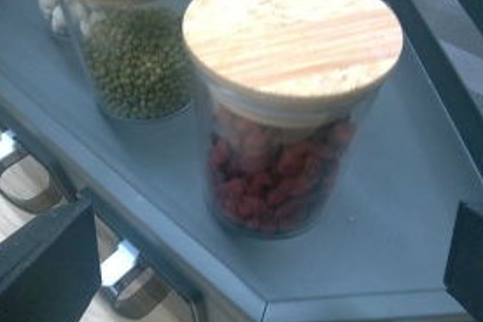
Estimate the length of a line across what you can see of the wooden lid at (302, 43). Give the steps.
Physical size ≈ 6.5 cm
Opposite edges: (186, 43), (401, 43)
Apparent size = 401 − 186 = 215 px
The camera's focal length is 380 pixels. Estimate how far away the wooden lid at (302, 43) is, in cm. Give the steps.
Depth = focal length × physical size ÷ apparent size = 380 × 6.5 ÷ 215 = 11.5 cm
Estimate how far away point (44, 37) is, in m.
0.239
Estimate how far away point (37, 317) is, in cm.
6.8
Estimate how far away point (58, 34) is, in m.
0.235
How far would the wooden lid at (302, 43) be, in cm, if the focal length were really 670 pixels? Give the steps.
Depth = focal length × physical size ÷ apparent size = 670 × 6.5 ÷ 215 = 20.3 cm
